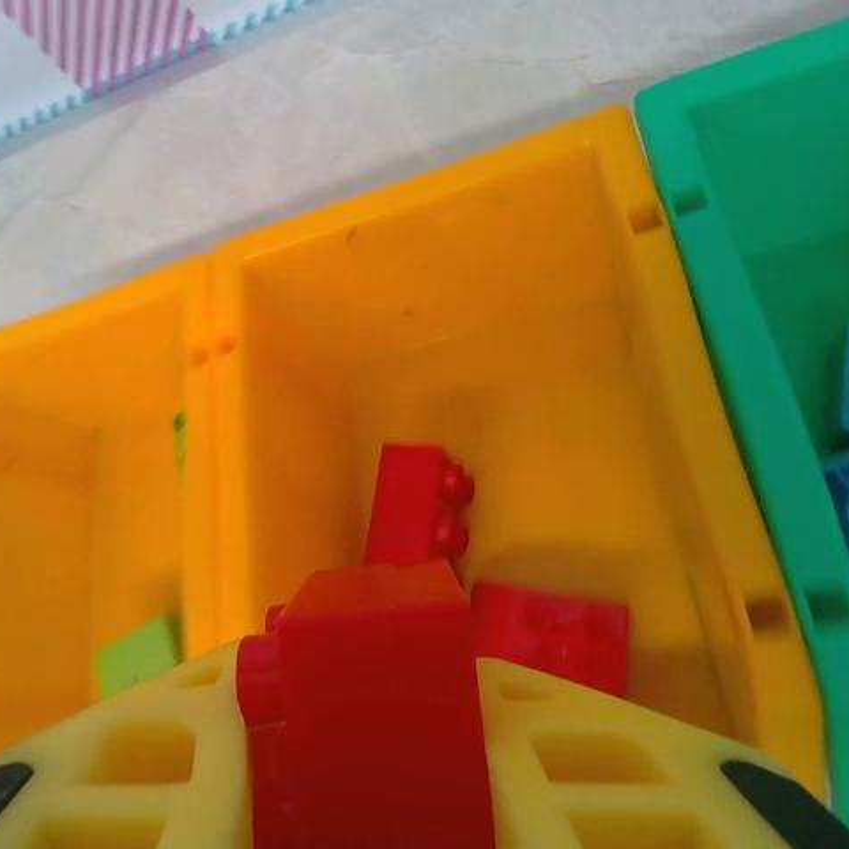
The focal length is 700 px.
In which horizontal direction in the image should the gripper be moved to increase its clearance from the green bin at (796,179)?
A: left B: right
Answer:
A
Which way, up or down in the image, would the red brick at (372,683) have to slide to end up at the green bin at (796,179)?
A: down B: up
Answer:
B
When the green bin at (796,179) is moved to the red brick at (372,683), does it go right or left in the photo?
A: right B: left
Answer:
B
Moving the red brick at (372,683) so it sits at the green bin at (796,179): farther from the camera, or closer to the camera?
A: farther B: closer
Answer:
A
